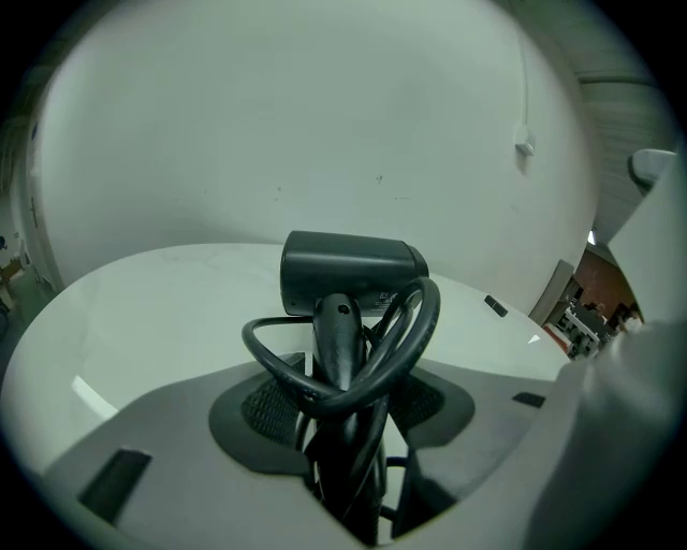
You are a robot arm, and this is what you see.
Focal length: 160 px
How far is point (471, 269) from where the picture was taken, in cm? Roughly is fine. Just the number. 50
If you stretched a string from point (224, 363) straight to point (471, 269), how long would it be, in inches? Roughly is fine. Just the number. 28
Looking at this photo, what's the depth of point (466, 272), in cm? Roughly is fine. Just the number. 50
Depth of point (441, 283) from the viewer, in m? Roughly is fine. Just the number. 0.44
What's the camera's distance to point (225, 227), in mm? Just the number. 394
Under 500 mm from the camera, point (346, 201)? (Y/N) Y
